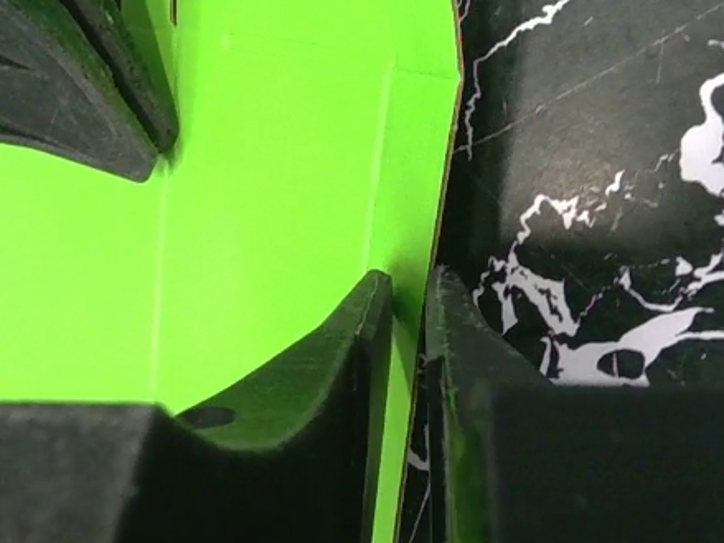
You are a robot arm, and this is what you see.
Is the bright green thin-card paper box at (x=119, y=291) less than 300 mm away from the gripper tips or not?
Yes
